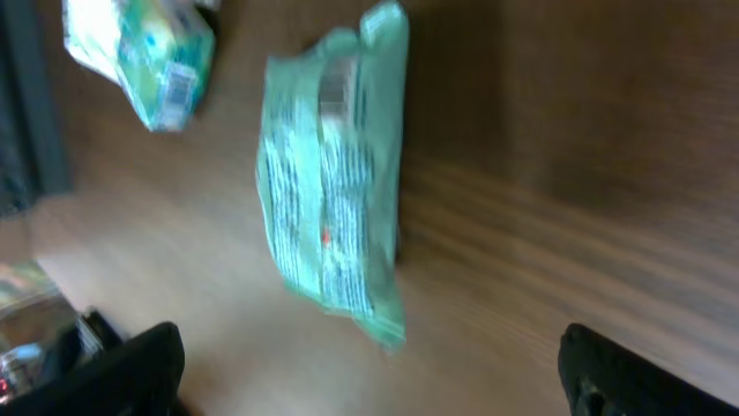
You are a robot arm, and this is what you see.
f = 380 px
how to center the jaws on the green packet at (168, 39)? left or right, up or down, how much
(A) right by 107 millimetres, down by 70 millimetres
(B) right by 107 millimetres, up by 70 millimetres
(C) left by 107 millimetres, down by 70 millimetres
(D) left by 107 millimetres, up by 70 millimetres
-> D
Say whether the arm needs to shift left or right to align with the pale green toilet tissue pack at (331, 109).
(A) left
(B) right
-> A
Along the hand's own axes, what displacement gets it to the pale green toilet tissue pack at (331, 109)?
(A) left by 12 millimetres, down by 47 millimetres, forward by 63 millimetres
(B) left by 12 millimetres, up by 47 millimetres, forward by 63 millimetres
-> B
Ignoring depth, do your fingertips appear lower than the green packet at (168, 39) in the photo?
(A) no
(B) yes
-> B
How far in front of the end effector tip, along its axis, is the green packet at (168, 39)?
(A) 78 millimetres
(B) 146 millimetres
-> B
